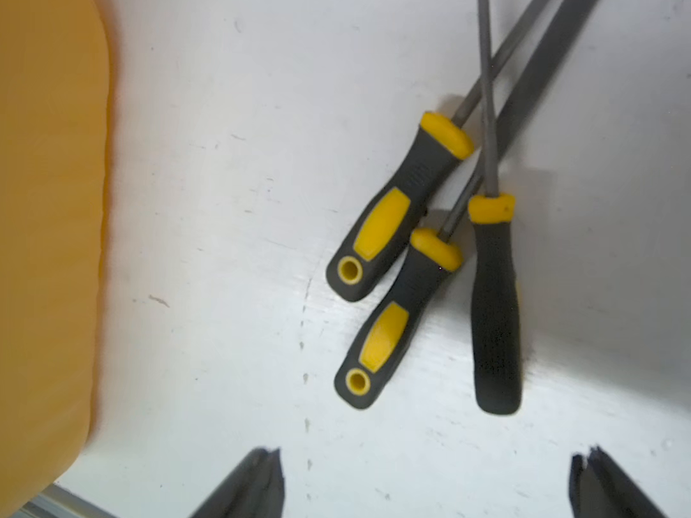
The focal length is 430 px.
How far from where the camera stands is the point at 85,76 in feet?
0.527

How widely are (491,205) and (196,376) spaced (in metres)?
0.143

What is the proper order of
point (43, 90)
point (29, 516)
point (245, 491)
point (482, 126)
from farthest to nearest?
point (29, 516) → point (43, 90) → point (482, 126) → point (245, 491)

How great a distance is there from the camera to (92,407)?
0.749ft

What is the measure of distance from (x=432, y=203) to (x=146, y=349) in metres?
0.141

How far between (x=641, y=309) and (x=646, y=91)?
5.5 centimetres

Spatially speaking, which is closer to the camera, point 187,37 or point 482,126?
point 482,126

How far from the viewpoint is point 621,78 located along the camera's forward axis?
99 millimetres

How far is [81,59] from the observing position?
15.8 cm

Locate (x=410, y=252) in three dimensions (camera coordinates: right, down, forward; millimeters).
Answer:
(20, -2, 126)

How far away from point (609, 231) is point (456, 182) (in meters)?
0.045

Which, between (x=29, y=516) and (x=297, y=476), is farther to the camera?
(x=29, y=516)

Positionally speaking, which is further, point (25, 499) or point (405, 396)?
point (25, 499)

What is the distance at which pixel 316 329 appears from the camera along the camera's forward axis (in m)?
0.161

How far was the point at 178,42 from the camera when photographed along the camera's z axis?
15.8 cm

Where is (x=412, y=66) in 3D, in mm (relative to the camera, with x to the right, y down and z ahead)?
(20, -54, 123)

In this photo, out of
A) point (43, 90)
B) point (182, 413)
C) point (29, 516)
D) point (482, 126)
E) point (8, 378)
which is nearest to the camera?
point (482, 126)

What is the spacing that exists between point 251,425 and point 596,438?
0.426 feet

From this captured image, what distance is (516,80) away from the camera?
0.111m

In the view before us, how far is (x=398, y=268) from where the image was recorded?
0.455 ft

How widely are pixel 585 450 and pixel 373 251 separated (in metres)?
0.087

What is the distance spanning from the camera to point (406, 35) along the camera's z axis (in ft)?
0.399

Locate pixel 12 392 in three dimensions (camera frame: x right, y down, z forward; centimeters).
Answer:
(-11.2, 4.2, 17.3)
